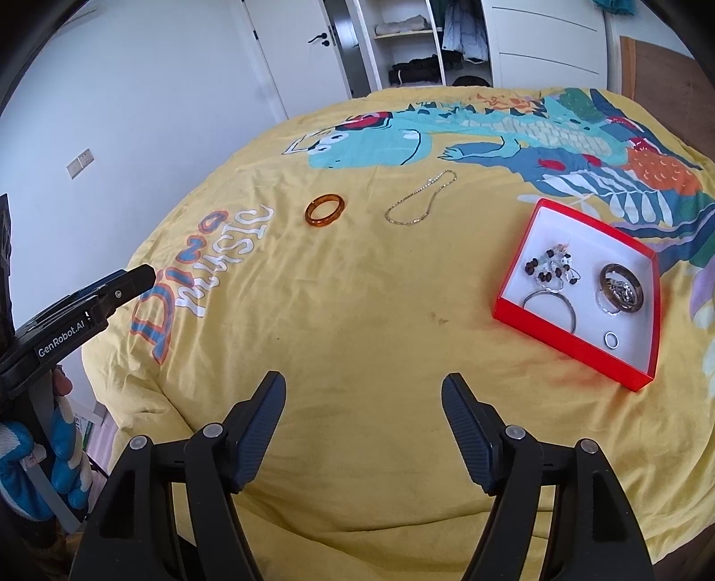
Question: Guess how far pixel x=192, y=305 is from the lens. In centimeters, please.
Answer: 38.9

Question: Farther one, pixel x=474, y=426 or pixel x=249, y=90?
Answer: pixel x=249, y=90

Question: I want to know how far pixel x=132, y=301 is from the camera. In centimeters, please.
Answer: 47.5

Question: In terms of distance to the camera, which is greater: pixel x=414, y=351 or pixel x=479, y=426?
Answer: pixel x=414, y=351

